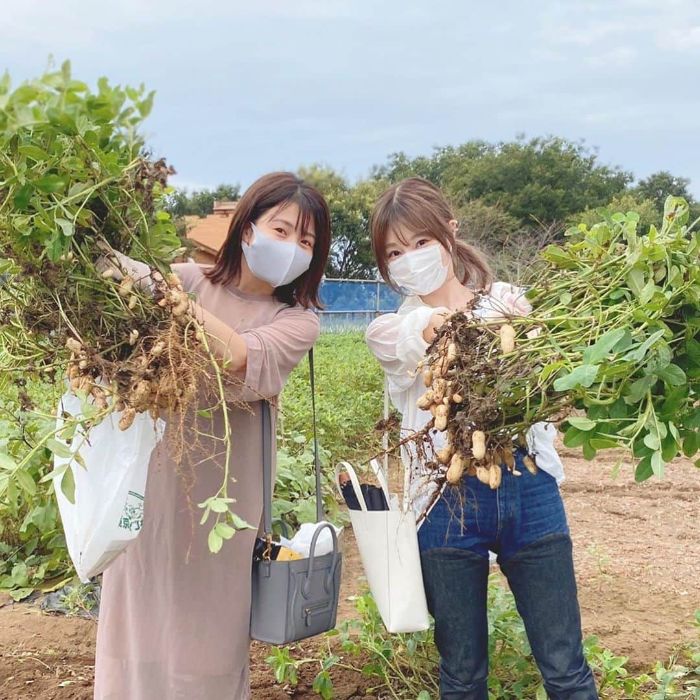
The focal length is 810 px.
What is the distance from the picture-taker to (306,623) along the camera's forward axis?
1.78 m

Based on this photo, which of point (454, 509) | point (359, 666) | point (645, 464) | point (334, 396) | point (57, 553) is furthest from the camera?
point (334, 396)

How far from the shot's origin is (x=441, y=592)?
5.94 feet

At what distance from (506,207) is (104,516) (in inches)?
967

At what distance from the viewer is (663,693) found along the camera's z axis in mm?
2133

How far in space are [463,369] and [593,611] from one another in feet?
7.04

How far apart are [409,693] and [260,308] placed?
1.24m

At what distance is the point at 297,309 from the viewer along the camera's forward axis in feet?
6.18

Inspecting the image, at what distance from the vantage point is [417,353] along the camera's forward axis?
1.74 meters

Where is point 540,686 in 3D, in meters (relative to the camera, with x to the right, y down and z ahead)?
(0.51, 0.91, 2.17)

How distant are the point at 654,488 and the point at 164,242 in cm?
430

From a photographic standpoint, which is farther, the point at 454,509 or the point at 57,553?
the point at 57,553

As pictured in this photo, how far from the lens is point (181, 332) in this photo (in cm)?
140

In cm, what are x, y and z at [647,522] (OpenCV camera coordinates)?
(163, 94, 442)

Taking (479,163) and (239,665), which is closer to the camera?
(239,665)

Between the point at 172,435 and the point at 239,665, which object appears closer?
the point at 172,435

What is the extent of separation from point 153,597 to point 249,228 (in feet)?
2.86

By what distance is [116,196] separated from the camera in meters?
1.40

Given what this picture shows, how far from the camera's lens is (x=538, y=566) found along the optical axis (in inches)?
69.6

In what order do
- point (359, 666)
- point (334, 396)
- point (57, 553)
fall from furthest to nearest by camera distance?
point (334, 396)
point (57, 553)
point (359, 666)

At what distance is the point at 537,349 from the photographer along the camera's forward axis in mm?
1404

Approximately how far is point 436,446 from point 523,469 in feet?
0.66

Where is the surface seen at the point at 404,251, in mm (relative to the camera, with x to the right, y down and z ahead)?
(131, -234, 1922)
